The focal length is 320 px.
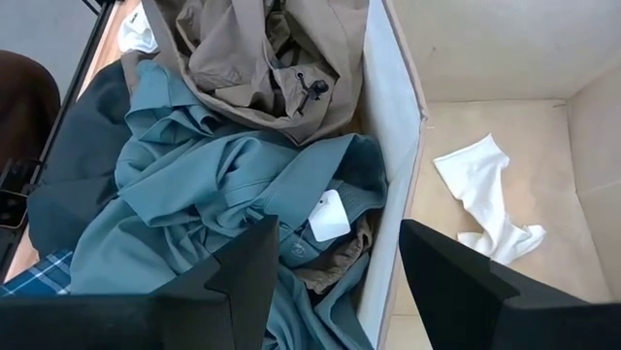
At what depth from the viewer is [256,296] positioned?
0.250ft

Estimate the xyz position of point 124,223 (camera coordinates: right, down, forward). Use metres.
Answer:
(-0.180, 0.045, 0.299)

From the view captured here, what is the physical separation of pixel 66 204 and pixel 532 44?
51.0 centimetres

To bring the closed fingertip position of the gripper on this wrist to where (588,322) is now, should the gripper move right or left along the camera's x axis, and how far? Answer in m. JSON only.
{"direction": "right", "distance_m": 0.027}

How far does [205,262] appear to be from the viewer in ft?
0.231

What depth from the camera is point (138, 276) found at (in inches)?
10.67

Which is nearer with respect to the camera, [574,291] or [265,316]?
[265,316]

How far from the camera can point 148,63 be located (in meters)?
0.347

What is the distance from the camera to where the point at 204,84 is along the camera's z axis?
331 mm

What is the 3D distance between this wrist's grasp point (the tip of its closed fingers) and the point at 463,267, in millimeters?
46

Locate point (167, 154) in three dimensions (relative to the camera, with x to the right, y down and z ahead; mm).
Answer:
(-144, -22, 313)

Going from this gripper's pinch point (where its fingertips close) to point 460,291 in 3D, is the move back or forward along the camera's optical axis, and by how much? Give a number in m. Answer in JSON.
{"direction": "back", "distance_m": 0.039}

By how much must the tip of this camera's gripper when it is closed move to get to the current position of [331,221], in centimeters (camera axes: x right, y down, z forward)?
(0.8, 2.4, 19.1)

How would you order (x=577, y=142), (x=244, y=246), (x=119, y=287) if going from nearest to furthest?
(x=244, y=246) → (x=119, y=287) → (x=577, y=142)

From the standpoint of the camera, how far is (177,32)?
0.372m

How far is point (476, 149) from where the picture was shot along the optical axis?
392 mm

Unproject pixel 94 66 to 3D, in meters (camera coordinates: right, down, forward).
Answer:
(-0.338, -0.171, 0.483)

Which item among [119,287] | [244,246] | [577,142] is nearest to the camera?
[244,246]

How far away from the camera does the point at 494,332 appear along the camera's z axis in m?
0.060

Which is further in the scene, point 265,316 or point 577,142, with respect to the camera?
point 577,142

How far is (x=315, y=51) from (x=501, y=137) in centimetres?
25.8

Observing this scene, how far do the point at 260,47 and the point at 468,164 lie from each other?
280 mm

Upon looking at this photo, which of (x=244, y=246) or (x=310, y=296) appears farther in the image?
(x=310, y=296)

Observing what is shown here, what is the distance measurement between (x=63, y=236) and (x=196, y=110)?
0.194 metres

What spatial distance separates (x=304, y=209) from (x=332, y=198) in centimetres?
3.5

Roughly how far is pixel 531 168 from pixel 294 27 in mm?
327

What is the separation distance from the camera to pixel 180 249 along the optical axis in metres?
0.297
